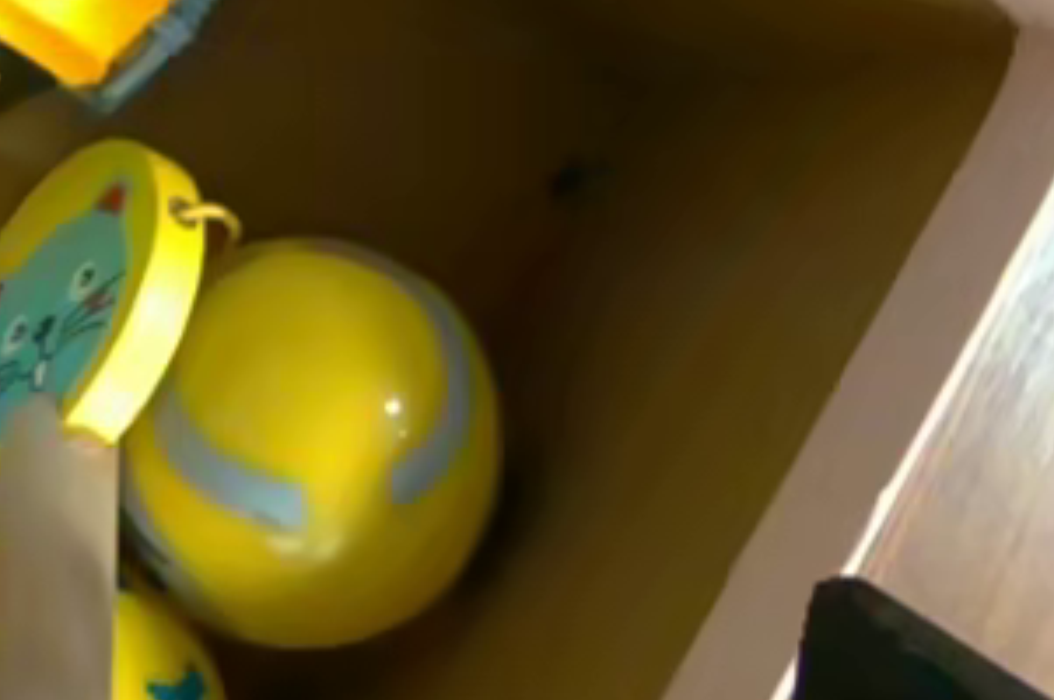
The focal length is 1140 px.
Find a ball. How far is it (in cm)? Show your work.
Position in the image: (309, 463)
Opposite edges: (227, 630), (413, 277)
Apparent size = sqrt((413 - 227)**2 + (630 - 277)**2) = 399 px
Real size ~ 5.3 cm
Depth = focal length * real size / apparent size = 1140 * 5.3 / 399 = 15.1 cm
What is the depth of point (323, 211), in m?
0.20
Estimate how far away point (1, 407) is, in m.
0.15
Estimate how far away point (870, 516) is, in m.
0.11
